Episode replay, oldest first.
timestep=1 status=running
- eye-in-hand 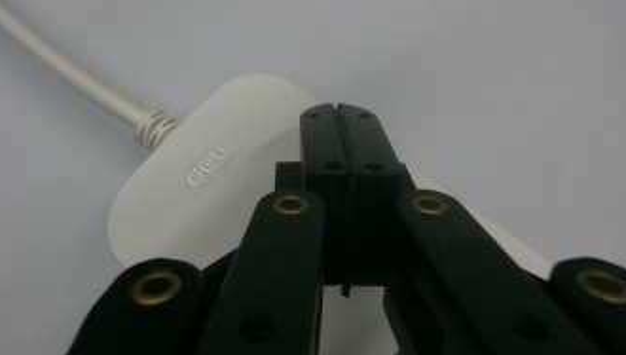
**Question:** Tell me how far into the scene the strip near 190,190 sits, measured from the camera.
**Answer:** About 11.2 centimetres.

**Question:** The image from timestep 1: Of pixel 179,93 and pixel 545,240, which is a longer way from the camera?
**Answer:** Pixel 179,93.

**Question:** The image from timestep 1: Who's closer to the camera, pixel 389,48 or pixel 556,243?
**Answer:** Pixel 556,243.

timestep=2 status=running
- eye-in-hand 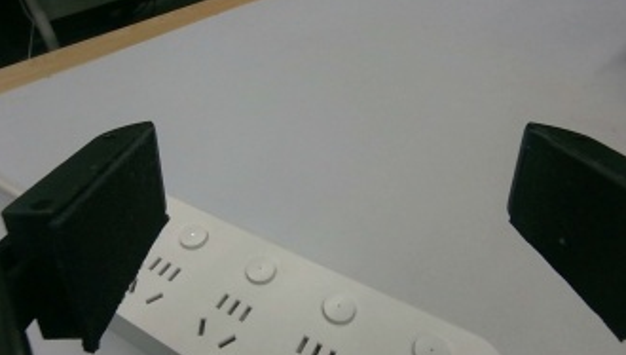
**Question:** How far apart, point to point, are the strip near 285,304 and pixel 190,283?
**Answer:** About 4.7 centimetres.

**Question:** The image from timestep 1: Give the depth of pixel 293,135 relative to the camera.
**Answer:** About 11.7 centimetres.

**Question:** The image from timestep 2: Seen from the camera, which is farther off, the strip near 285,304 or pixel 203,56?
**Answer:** Pixel 203,56.

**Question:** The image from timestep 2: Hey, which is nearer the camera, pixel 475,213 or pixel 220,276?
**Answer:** Pixel 220,276.

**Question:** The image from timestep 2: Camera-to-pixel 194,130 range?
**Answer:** About 33.8 centimetres.

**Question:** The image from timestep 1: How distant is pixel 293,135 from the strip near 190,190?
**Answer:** About 3.2 centimetres.

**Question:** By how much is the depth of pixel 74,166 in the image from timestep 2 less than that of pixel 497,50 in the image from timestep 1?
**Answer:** 8.8 centimetres.

